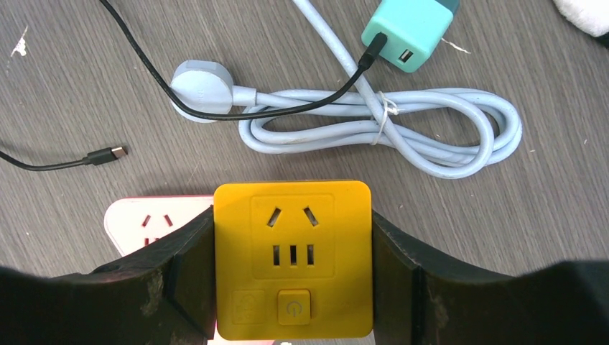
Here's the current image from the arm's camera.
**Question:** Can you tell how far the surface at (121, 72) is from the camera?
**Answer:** 21.0cm

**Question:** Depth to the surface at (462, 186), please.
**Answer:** 21.4cm

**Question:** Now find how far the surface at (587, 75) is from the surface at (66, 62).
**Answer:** 35.3cm

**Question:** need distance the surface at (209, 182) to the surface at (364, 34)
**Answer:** 13.9cm

